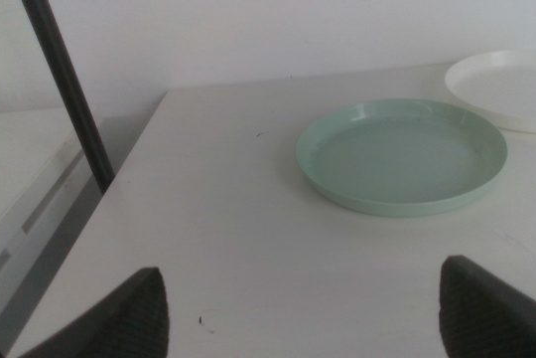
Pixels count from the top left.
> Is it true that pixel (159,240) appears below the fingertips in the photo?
no
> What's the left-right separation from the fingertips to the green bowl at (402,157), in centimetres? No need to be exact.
10 centimetres to the right
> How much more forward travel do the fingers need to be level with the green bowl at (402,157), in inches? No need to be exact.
12 inches
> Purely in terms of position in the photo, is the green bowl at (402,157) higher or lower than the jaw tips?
higher
